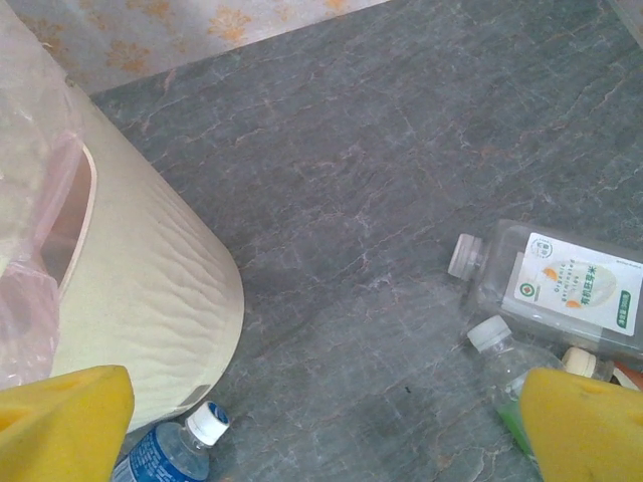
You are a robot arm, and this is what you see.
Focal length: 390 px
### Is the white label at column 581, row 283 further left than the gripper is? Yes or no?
No.

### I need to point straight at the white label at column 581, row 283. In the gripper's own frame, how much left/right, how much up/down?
It's 0.204 meters right and 0.097 meters down in the gripper's frame.

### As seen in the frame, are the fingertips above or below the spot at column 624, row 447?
The fingertips appear above the spot at column 624, row 447 in the frame.

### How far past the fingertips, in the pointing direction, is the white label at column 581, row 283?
About 0.195 meters, forward only.

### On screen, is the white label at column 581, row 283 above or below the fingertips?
The white label at column 581, row 283 appears above the fingertips in the camera image.

